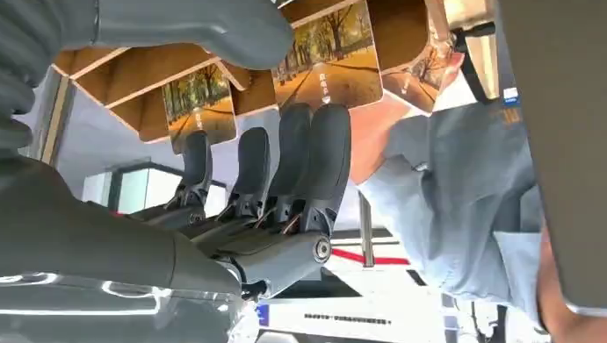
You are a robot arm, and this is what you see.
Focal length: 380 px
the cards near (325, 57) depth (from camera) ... 17.8 centimetres.
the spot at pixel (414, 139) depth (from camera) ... 71.1 centimetres.
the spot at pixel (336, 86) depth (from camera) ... 17.8 centimetres.
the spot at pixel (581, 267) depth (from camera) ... 15.6 centimetres.
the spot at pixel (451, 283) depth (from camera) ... 64.9 centimetres.
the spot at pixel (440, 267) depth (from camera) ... 63.9 centimetres.
